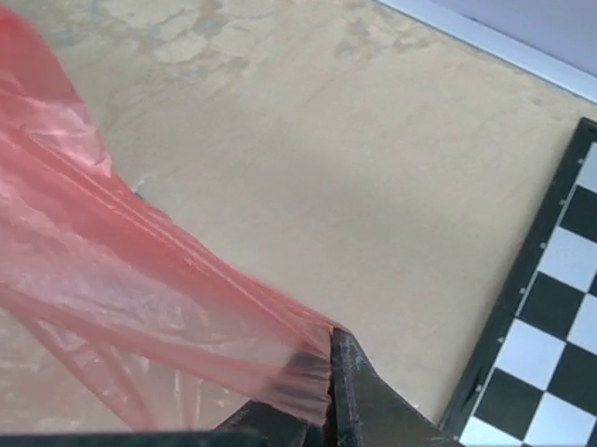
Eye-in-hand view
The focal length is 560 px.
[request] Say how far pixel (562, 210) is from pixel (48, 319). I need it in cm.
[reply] about 32.8 cm
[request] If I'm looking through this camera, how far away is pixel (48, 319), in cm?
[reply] about 27.9 cm
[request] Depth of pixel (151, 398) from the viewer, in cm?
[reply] about 26.7 cm
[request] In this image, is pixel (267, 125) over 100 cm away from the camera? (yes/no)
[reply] no
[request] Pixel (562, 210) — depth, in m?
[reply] about 0.380 m
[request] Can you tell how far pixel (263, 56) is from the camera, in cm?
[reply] about 47.0 cm
